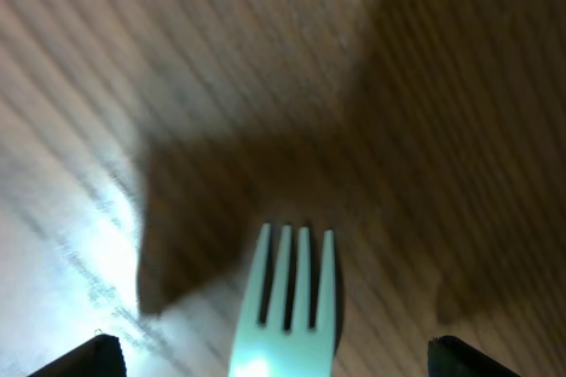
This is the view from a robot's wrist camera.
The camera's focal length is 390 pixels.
how far is the fork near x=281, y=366 off the gripper centerline, left or right?

It comes to 0.4 cm to the right.

How far up or down in the gripper frame must the TCP shift to be aligned with the fork?

0.4 cm down in the tool frame.

Quick one: depth of the fork?

It's 9.8 cm away.

